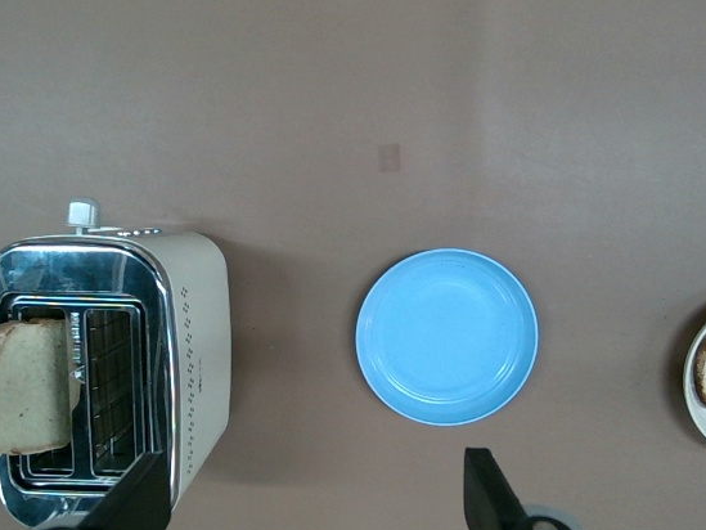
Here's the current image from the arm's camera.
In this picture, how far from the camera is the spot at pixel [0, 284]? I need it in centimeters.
around 38.3 centimetres
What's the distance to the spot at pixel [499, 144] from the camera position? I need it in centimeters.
around 54.3 centimetres
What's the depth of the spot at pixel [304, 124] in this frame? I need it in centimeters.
around 54.4 centimetres
